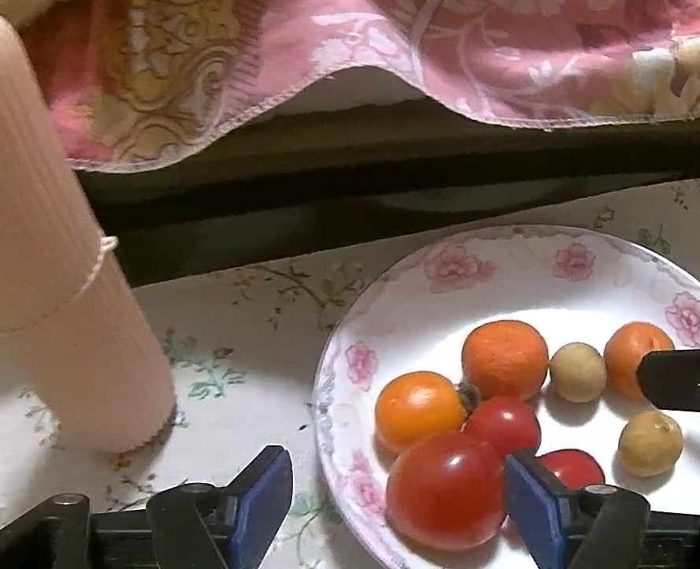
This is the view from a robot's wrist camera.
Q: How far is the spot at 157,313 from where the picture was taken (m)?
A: 0.298
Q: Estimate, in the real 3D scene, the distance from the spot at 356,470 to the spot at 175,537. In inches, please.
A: 4.9
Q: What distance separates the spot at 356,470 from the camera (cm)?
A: 20.6
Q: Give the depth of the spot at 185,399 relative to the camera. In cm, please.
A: 26.7
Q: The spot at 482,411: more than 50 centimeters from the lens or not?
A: No
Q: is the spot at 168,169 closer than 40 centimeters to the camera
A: Yes
